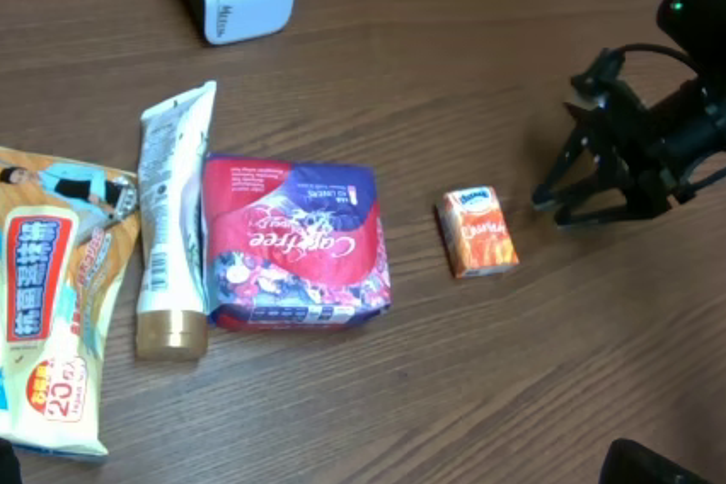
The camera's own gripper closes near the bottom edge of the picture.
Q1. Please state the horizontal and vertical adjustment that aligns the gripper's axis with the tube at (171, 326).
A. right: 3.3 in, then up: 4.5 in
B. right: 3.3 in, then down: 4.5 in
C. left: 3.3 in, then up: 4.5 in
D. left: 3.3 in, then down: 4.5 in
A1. D

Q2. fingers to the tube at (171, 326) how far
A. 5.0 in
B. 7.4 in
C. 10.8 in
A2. C

